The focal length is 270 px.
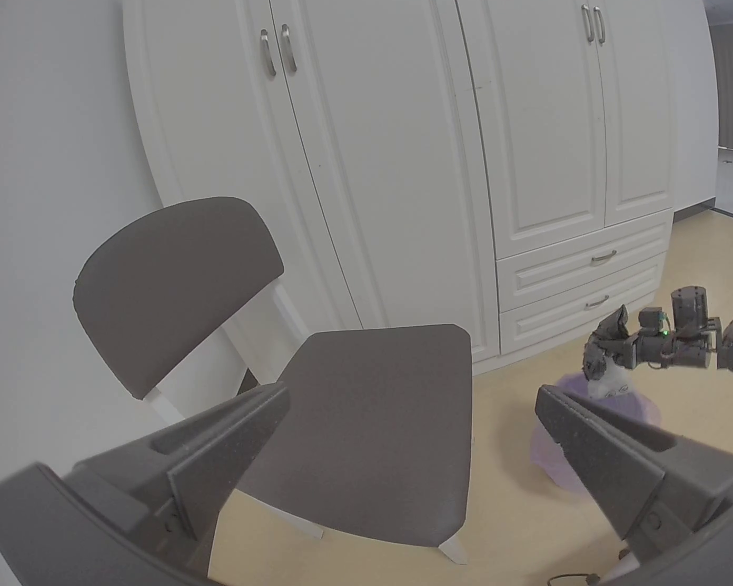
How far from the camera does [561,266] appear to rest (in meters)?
0.694

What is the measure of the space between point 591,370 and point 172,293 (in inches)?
29.04

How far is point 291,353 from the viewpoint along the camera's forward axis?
31.93 inches

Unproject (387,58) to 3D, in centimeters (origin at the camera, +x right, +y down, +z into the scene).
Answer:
(2.7, -48.3, 44.1)

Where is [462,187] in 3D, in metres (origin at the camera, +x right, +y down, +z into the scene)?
(0.221, -0.247, 0.582)

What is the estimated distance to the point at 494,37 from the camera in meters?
0.399

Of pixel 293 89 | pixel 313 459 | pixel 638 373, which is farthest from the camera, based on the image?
pixel 638 373

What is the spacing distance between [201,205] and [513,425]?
947mm

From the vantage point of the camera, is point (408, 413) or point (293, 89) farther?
point (293, 89)

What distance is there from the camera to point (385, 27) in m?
0.405

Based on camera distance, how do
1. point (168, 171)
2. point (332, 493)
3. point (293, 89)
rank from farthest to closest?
point (168, 171) > point (293, 89) > point (332, 493)

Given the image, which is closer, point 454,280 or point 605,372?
point 605,372

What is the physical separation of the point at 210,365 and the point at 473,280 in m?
0.936

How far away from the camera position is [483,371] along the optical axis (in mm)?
897

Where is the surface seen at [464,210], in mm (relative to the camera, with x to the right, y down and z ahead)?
(235, -199, 610)

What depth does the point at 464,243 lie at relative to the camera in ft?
2.148

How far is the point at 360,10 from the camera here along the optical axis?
0.387 metres

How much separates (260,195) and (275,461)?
0.526 meters

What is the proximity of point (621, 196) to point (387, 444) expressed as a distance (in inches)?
36.35

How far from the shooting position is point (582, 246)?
661 mm

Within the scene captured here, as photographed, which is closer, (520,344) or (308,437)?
(308,437)

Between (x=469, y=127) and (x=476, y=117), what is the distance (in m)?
0.030

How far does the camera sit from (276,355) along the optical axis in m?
0.817
